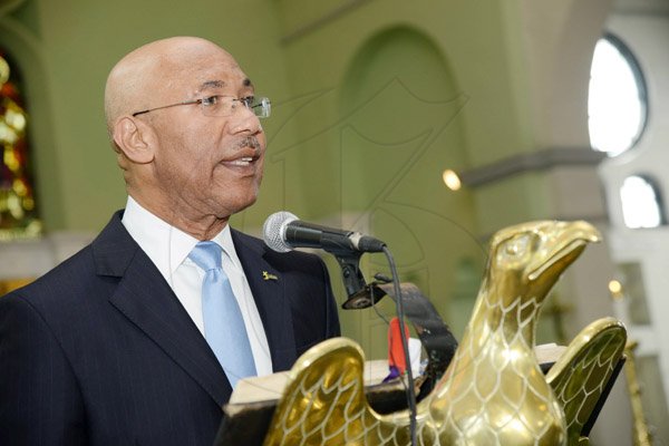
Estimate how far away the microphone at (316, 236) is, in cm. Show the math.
Opposite edges: (263, 239), (383, 241)
Actual size across the view ≈ 12.8 cm
Size in the image = √((383 - 263)² + (241 - 239)²) = 120 px
Focal length ≈ 2010 px
Depth = focal length · actual size / size in the image = 2010 · 12.8 / 120 = 214.4 cm
